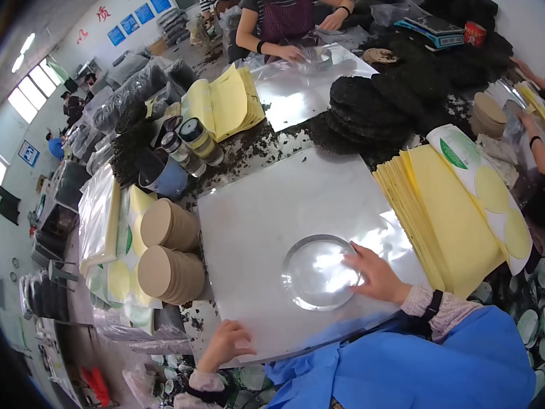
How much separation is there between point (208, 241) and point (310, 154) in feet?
1.301

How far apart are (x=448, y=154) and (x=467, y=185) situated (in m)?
0.107

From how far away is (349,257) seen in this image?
40.2 cm

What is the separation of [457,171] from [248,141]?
682 mm

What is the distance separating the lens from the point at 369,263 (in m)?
0.383

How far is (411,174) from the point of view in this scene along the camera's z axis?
1.372 ft

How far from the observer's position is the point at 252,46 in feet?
2.650

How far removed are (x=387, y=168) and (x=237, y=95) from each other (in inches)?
25.55

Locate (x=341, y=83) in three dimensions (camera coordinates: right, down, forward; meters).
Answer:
(0.213, -0.384, 0.557)

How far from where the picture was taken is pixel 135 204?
27.04 inches

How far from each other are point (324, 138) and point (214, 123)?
1.485 feet

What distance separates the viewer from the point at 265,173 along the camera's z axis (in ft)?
2.044

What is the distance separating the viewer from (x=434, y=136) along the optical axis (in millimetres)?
453

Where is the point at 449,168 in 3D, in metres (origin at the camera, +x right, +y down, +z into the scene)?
(0.491, -0.096, 0.420)

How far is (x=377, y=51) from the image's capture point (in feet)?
2.289

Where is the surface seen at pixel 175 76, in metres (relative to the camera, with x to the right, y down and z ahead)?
(-0.888, -1.101, 1.445)

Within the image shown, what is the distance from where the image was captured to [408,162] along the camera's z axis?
1.392 ft

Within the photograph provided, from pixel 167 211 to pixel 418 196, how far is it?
0.663 metres
